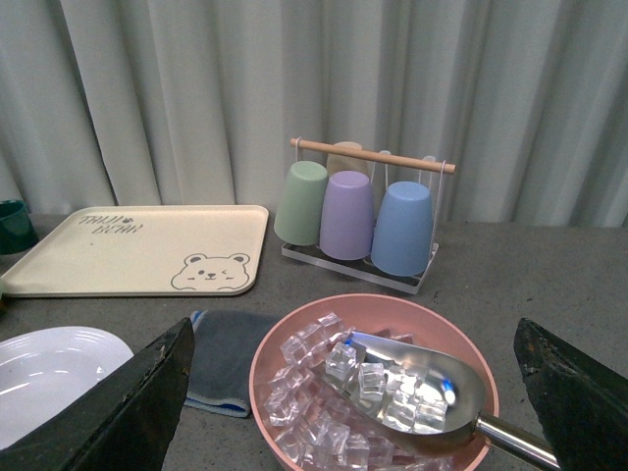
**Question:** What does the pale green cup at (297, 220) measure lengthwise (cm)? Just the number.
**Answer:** 12.3

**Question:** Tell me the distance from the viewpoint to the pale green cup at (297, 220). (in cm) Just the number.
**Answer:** 56.2

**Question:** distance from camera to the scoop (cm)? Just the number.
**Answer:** 30.6

